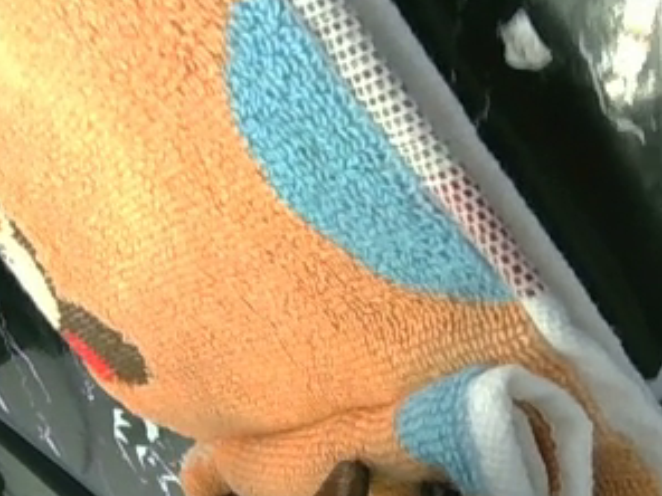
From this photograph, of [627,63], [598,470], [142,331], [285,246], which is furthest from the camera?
[142,331]

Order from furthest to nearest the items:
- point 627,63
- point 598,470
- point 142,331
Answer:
point 142,331
point 598,470
point 627,63

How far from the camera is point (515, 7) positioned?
103 mm

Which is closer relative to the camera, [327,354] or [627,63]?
[627,63]

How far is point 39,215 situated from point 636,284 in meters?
0.12

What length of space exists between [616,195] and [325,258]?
4.5 centimetres

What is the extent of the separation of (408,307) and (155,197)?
0.05 metres

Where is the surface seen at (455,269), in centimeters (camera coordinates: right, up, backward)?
(1.6, -0.3, -11.5)

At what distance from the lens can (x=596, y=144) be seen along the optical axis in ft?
0.34

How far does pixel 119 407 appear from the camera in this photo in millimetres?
274

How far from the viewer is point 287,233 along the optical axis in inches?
5.33

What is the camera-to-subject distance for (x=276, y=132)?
0.13 meters

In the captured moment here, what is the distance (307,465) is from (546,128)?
0.08 m

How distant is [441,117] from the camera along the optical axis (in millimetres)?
107

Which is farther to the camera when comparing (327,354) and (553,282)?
(327,354)

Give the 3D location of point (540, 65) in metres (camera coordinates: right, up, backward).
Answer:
(0.025, 0.021, -0.105)

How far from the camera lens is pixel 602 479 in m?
0.12

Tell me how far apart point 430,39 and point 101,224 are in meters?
0.08

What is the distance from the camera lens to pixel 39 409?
340 millimetres

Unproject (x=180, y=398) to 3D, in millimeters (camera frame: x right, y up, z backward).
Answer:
(-32, -32, -186)

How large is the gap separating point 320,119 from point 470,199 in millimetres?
24

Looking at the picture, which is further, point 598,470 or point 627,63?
point 598,470

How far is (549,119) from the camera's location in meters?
0.11
